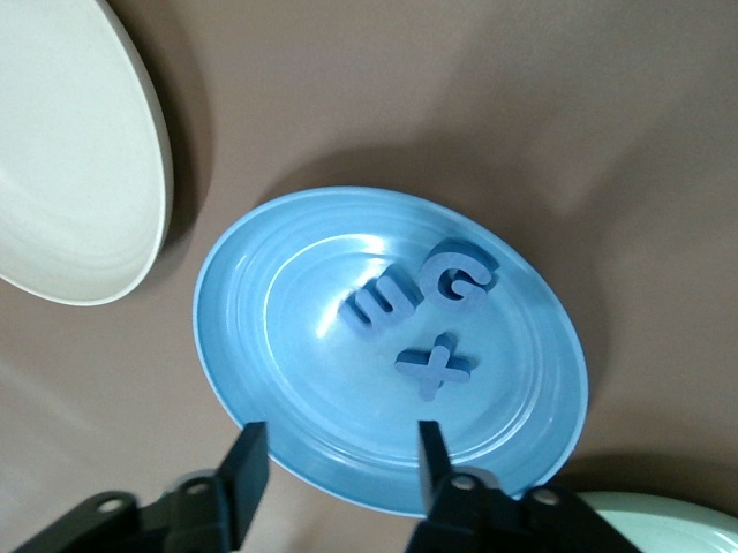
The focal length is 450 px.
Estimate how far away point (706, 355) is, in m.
0.191
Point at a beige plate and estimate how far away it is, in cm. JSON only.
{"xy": [70, 172], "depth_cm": 25.0}
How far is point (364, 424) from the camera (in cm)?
26.7
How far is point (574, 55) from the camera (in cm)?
15.6
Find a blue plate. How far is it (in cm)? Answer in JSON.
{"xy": [236, 346], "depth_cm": 25.8}
